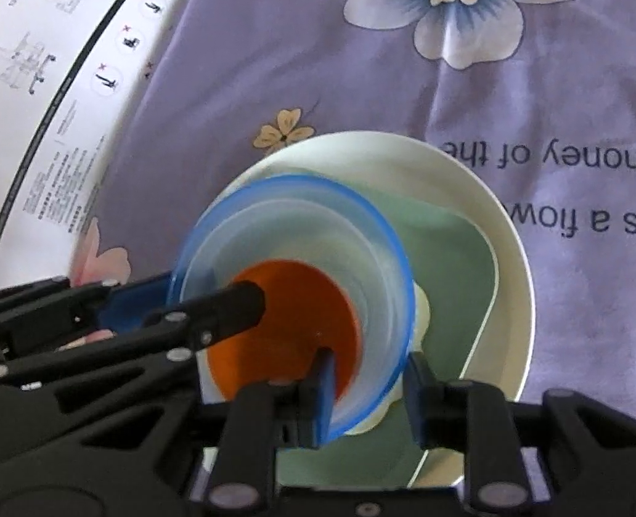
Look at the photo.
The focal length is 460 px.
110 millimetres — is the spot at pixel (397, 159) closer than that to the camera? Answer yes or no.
No.
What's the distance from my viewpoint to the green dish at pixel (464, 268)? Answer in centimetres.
The camera is 18.7 centimetres from the green dish at pixel (464, 268).
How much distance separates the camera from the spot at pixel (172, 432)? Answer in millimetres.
Around 74 millimetres.
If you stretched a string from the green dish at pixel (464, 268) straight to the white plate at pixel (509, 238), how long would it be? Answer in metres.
My estimate is 0.023 metres.
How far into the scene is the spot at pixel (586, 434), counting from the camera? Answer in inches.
2.5 inches or so.
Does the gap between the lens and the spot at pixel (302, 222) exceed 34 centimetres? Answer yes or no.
No.
